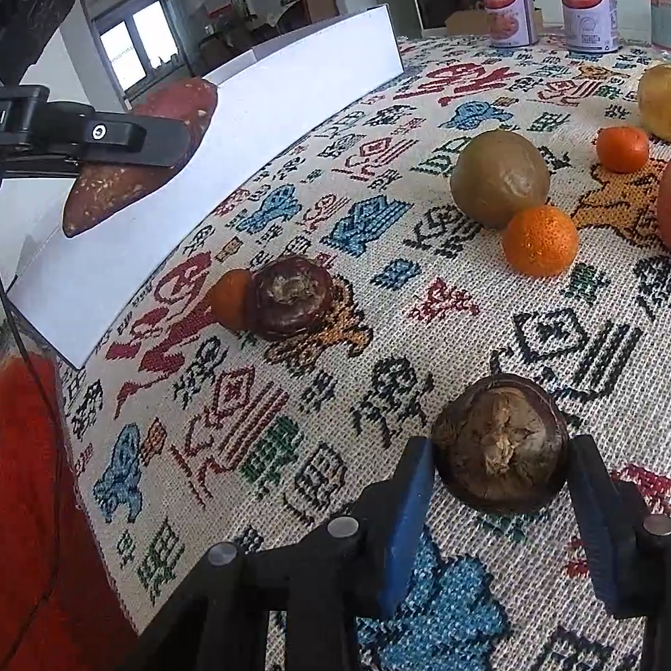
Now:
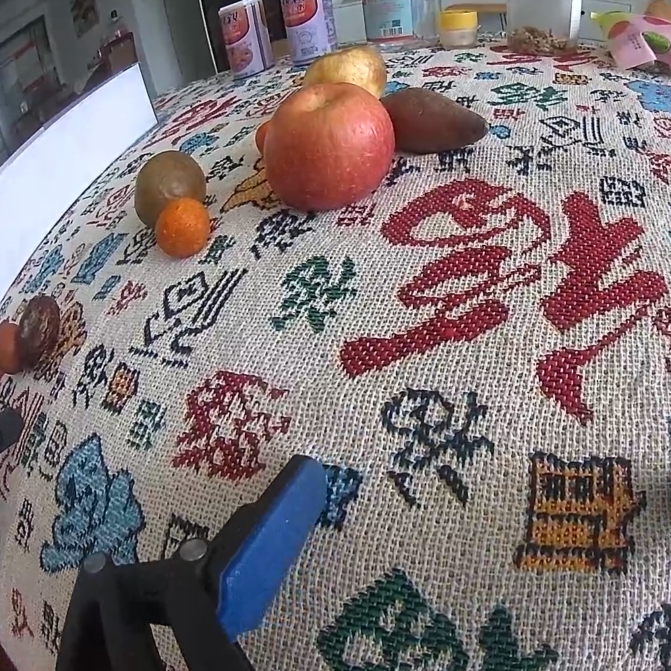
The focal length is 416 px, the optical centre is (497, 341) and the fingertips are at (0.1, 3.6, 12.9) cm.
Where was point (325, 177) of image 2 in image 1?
out of view
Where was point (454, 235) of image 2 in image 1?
out of view
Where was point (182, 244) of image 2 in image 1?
[545, 265]
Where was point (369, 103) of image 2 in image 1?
out of view
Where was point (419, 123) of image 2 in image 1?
out of view
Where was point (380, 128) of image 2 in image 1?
out of view
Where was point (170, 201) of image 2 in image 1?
[529, 205]
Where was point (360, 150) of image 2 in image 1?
out of view
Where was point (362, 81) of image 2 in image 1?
out of view
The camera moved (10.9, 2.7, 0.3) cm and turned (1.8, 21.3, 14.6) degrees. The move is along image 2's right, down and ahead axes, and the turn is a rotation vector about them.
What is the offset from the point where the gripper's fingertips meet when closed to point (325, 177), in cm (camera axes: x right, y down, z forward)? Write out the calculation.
Match in image 1: out of view, so can't triangulate
Estimated depth ≈ 16.4 cm
Right of the camera ≈ -7.7 cm
Down from the camera ≈ -7.3 cm
From the fingertips = (right, down, depth) - fingertips = (-7.7, -7.3, 16.4) - (0.1, 3.6, 12.9) = (-7.8, -10.9, 3.5) cm
Between the fingers? no
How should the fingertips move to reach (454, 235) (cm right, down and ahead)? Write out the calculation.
Match in image 1: out of view, so can't triangulate
Estimated depth ≈ 17.4 cm
Right of the camera = (x - centre x) × depth / focal length = (454 - 497) × 17.4 / 416 = -1.8 cm
Down from the camera = (y - centre y) × depth / focal length = (235 - 341) × 17.4 / 416 = -4.4 cm
From the fingertips = (right, down, depth) - fingertips = (-1.8, -4.4, 17.4) - (0.1, 3.6, 12.9) = (-1.9, -8.0, 4.5) cm
Between the fingers? no
